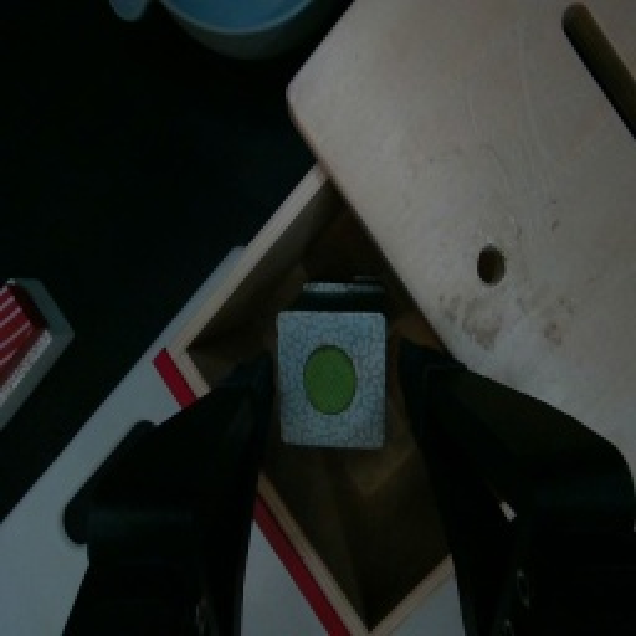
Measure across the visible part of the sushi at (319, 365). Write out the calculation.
Physical size ≈ 3.6 cm
Edge pixels: (279, 365), (383, 365)
Size in pixels = 383 − 279 = 104 px
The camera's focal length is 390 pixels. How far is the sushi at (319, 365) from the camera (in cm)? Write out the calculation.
Distance from the camera = focal length × physical size ÷ size in pixels = 390 × 3.6 ÷ 104 = 13.5 cm
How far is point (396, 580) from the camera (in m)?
0.15
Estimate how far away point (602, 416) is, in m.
0.12
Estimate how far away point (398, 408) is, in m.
0.22
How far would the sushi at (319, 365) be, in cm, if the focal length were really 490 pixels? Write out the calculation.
Distance from the camera = focal length × physical size ÷ size in pixels = 490 × 3.6 ÷ 104 = 17.0 cm
